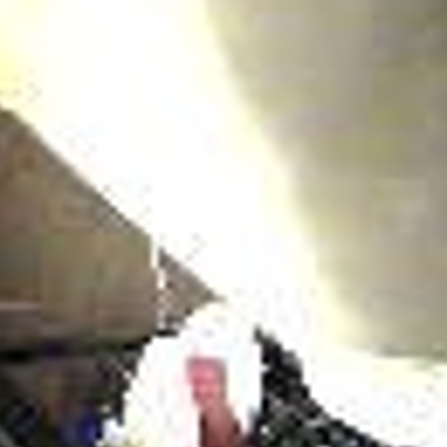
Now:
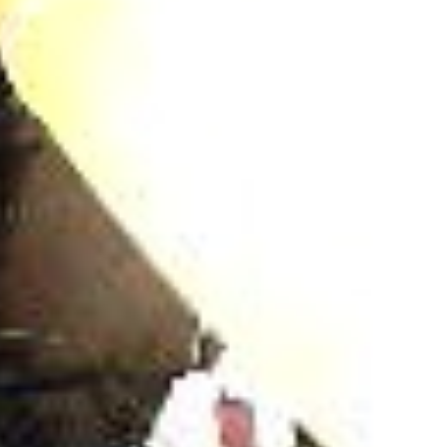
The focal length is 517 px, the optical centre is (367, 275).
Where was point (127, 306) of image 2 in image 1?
[90, 288]
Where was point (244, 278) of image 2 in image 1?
[204, 208]
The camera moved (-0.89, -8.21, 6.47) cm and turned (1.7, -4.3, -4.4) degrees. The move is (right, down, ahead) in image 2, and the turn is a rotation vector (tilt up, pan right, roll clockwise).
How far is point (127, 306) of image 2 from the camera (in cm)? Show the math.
In image 1: (90, 288)
Lens distortion: too large to triangulate
Estimated depth ≈ 202.6 cm
